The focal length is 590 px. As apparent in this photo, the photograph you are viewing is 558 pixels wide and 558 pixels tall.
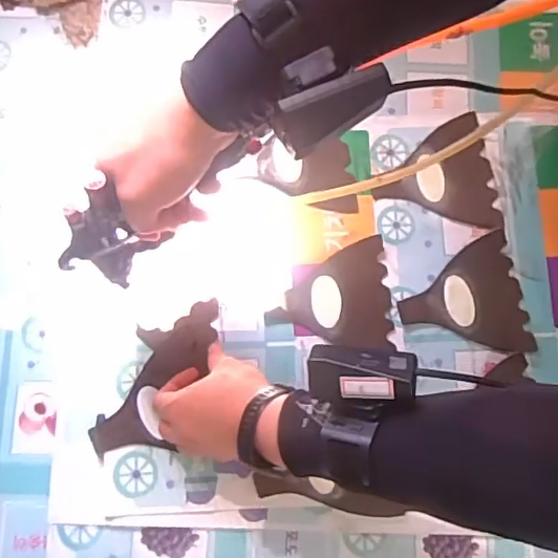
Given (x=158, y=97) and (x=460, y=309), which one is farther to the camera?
(x=158, y=97)

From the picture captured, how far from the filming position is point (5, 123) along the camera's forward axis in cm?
61.7

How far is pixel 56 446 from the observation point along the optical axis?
0.541 metres

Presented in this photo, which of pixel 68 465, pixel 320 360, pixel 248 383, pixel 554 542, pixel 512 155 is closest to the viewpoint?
pixel 554 542

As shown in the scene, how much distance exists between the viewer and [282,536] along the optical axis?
531 millimetres

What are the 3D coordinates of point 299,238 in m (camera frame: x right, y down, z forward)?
(0.021, -0.040, 0.588)

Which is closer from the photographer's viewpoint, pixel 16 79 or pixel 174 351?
pixel 174 351

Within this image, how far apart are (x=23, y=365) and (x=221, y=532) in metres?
0.242

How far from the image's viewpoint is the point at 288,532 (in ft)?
1.745

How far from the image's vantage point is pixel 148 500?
1.740ft

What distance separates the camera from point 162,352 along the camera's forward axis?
0.551 m

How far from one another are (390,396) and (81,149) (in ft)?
1.396

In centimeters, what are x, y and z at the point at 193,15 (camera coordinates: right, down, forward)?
(-9.2, -28.5, 64.4)

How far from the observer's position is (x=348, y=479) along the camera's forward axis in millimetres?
386

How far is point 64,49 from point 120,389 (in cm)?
36.5

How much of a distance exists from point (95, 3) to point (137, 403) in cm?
42.6

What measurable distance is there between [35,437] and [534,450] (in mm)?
432

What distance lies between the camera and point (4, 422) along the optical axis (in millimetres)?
548

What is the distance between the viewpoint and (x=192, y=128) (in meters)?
0.358

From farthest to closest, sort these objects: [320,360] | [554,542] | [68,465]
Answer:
[68,465]
[320,360]
[554,542]

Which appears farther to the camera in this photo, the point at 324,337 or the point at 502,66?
the point at 502,66

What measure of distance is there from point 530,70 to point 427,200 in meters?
0.200

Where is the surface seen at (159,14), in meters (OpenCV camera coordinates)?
(-0.128, -0.286, 0.644)
